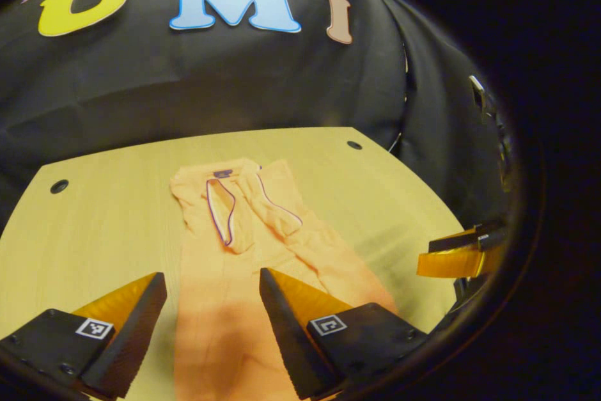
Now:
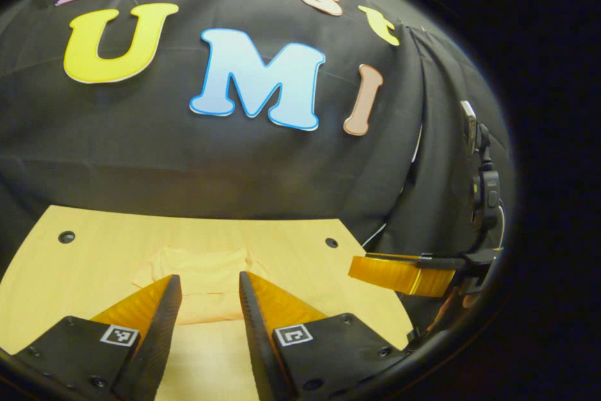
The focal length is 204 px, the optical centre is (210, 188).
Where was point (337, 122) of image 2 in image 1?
[320, 29]
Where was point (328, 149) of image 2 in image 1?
[319, 52]
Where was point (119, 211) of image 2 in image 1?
[116, 148]
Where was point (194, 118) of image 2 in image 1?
[176, 35]
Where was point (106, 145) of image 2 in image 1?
[89, 79]
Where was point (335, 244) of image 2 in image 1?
[358, 147]
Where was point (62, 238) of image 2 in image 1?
[55, 189]
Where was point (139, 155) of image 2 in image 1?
[126, 79]
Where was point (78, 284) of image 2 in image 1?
[76, 227]
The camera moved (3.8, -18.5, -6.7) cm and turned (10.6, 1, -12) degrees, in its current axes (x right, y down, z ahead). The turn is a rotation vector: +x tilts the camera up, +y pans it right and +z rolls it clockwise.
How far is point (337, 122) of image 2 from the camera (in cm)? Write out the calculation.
In image 1: (320, 29)
Lens distortion: too large to triangulate
Depth ≈ 58.7 cm
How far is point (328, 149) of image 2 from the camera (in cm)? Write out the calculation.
In image 1: (319, 52)
Lens distortion: too large to triangulate
Depth ≈ 63.9 cm
